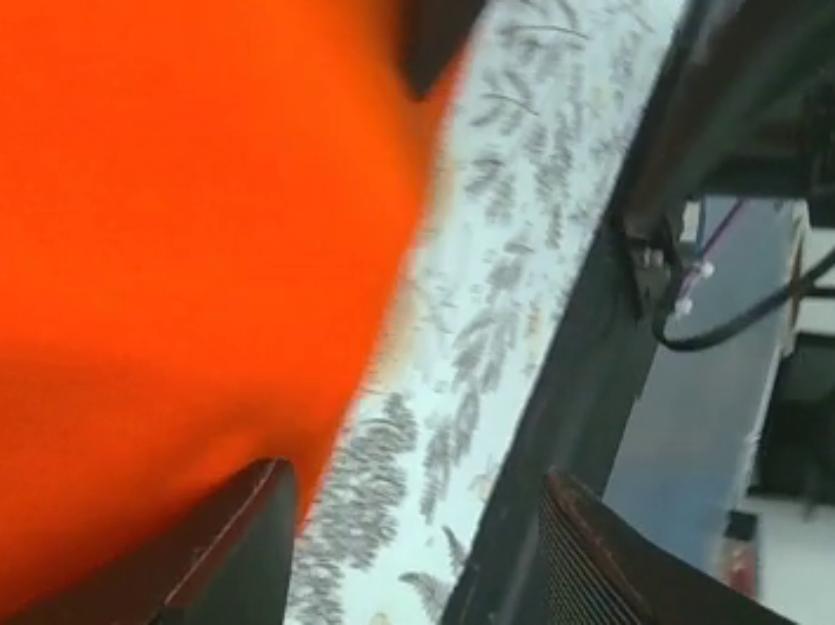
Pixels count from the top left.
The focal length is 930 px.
**Is the orange cloth seen at (x=55, y=139) within a radius of 160 mm around the gripper fingertips?
A) Yes
B) No**
A) Yes

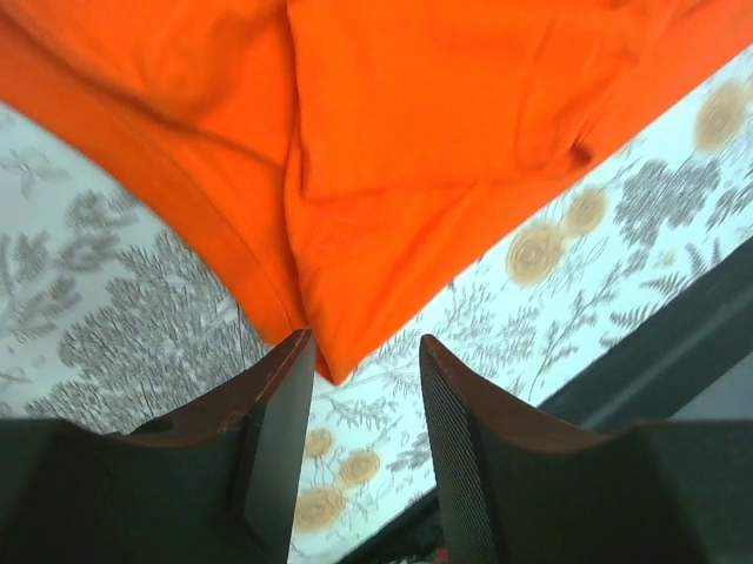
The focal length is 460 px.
**Is the orange cloth seen at (x=451, y=114) within a radius of 200 mm around the gripper fingertips?
A) No
B) Yes**
B) Yes

